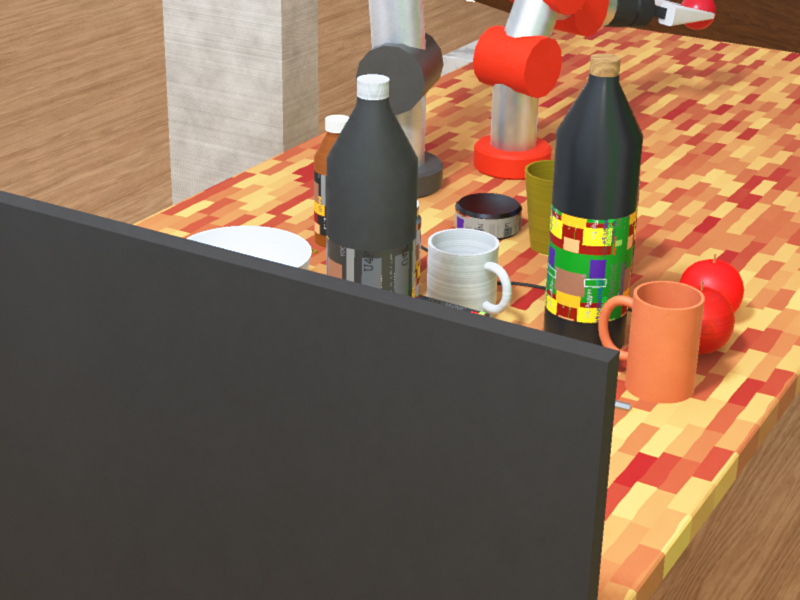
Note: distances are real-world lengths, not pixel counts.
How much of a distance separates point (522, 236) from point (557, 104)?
577mm

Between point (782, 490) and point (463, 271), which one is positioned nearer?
point (463, 271)

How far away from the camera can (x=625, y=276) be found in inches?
60.14

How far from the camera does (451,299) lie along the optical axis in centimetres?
160.0

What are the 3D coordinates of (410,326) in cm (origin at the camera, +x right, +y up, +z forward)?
(0.7, -1.8, 102.2)

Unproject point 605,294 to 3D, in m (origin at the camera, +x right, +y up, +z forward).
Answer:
(0.213, 0.006, 1.520)

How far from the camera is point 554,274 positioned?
1533mm

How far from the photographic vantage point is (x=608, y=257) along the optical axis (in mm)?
1502

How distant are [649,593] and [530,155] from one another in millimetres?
933

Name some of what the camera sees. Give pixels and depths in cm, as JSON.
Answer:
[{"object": "mug", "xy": [467, 271], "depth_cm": 158.4}, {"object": "bottle", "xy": [593, 208], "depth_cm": 147.8}]

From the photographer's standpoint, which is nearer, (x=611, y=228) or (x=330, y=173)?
(x=330, y=173)

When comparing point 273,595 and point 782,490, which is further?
point 782,490

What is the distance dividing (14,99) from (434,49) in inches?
136.85

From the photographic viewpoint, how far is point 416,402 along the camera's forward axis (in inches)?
41.08

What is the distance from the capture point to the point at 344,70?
18.133 feet

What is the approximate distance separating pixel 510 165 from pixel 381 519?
1.004 m

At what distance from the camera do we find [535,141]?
206.2cm

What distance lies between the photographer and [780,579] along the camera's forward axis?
260.4cm
